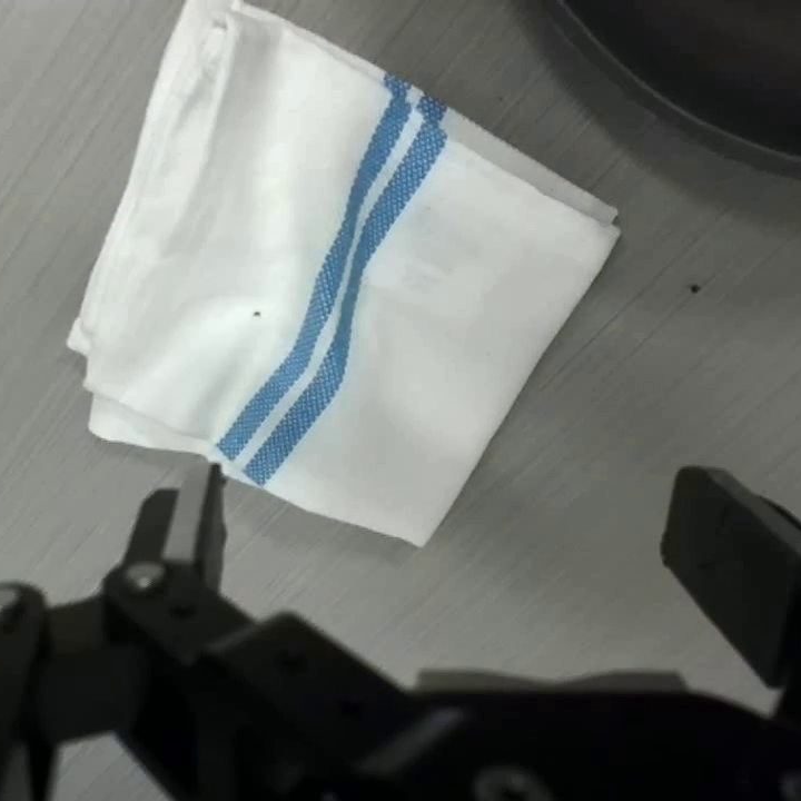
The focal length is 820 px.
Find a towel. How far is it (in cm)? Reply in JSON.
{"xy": [349, 263], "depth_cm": 28.1}
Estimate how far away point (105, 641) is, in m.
0.110
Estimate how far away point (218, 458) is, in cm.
32.4
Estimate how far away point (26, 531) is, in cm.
34.8
